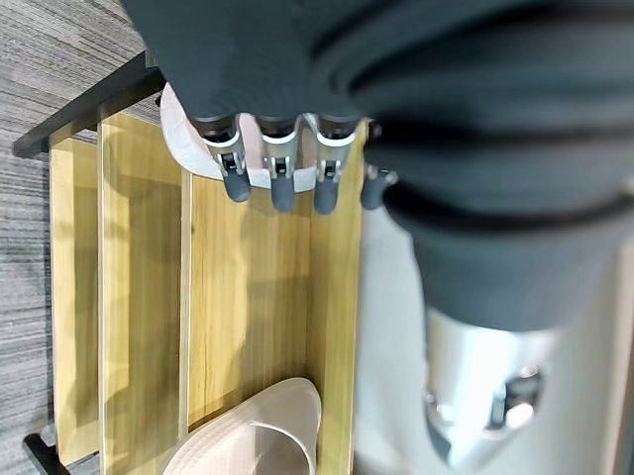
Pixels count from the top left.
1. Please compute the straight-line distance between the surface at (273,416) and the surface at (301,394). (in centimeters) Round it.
Somewhere around 6 cm.
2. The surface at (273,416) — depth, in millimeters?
About 316 mm.
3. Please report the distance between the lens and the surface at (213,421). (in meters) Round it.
0.29 m, roughly.
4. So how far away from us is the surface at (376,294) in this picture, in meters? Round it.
0.42 m or so.
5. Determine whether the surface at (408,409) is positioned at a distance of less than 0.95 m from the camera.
yes
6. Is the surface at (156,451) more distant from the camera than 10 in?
yes
